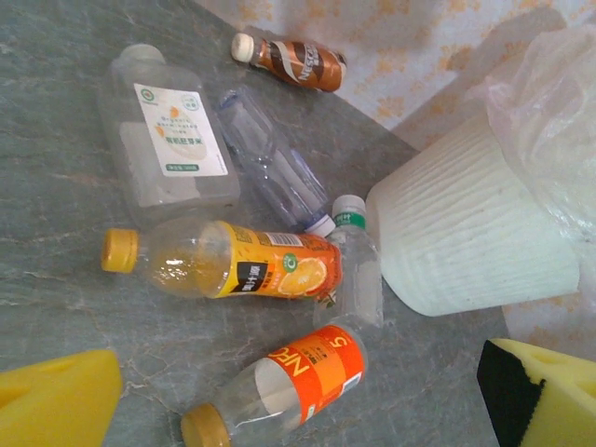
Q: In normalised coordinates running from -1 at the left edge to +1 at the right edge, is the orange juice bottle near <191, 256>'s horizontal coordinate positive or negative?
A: negative
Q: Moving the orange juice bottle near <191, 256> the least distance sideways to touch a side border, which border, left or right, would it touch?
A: left
